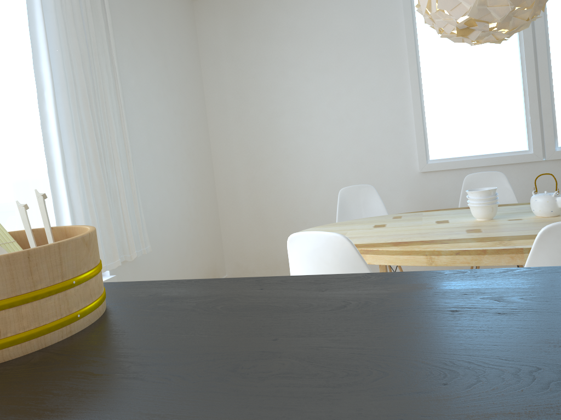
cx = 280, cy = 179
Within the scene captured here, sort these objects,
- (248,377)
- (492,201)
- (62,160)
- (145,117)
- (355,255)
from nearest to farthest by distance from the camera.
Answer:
(248,377), (355,255), (492,201), (62,160), (145,117)

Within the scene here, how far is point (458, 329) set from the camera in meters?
0.57

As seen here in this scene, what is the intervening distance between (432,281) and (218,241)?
3.93 m

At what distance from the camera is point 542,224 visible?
2.20m

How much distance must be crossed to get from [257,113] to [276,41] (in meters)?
0.67

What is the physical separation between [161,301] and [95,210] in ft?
7.08

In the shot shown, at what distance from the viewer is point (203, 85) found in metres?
4.59

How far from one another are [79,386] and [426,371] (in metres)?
0.37

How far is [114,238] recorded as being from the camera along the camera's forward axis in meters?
2.88

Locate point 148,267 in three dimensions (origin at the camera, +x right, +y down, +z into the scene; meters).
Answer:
(-0.94, 0.63, 3.45)

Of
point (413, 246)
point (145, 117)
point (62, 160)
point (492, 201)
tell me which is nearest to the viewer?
point (413, 246)

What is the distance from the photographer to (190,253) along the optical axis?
13.3 feet

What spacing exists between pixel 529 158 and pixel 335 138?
1.56 m

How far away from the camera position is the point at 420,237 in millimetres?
2232

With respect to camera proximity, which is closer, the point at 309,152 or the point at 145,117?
the point at 145,117

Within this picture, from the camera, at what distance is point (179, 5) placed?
4.28 metres

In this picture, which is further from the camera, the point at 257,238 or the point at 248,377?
the point at 257,238

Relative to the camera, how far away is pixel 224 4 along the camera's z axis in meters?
4.47

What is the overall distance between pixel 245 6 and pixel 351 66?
3.71 ft

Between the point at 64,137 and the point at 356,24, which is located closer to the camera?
the point at 64,137

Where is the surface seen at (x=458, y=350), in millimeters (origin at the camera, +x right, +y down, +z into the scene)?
(187, 180, 510)

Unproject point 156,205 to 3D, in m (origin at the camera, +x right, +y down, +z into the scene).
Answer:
(-0.93, 0.20, 3.63)

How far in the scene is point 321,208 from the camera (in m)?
4.36
